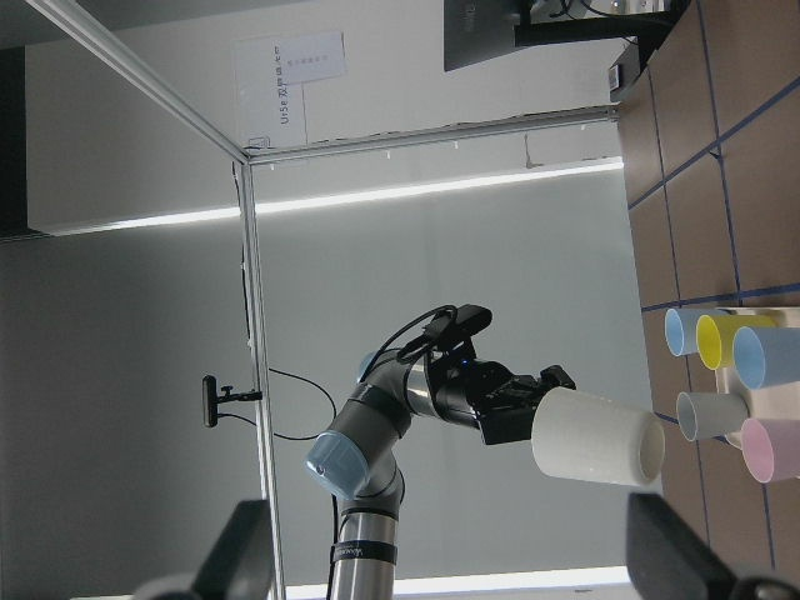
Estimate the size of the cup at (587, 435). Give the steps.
Real size ≈ 10.9 cm
Opposite edges: (532, 429), (663, 445)
Size in pixels = sqrt((663 - 532)^2 + (445 - 429)^2) = 132 px
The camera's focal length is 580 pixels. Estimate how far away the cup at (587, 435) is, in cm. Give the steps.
Depth = focal length * real size / size in pixels = 580 * 10.9 / 132 = 47.9 cm
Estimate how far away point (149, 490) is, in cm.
242.9
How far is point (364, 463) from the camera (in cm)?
64.5
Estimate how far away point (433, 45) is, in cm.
249.8
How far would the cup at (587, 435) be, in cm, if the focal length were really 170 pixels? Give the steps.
Depth = focal length * real size / size in pixels = 170 * 10.9 / 132 = 14.0 cm
